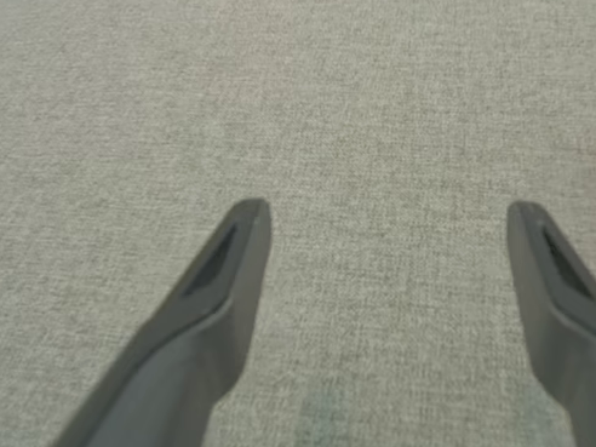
Which one is more distant from the lens: point (x=423, y=293) or point (x=177, y=113)? Reply in plain English.
Point (x=177, y=113).
How far is point (x=177, y=113) from point (x=3, y=171)? Reply in plain English.
The distance is about 62 millimeters.
Can you tell how far point (x=555, y=292) is from the camera? Reply in plain English.
It's about 81 millimeters away.
Would point (x=124, y=427) be more than 30 millimeters from the camera in this shot?
Yes
Depth of point (x=262, y=168) from the viewer? Reply in plain English.
The camera is 190 millimeters from point (x=262, y=168).
Give me the depth of point (x=3, y=171). Reply in plain English.
Approximately 214 millimeters.
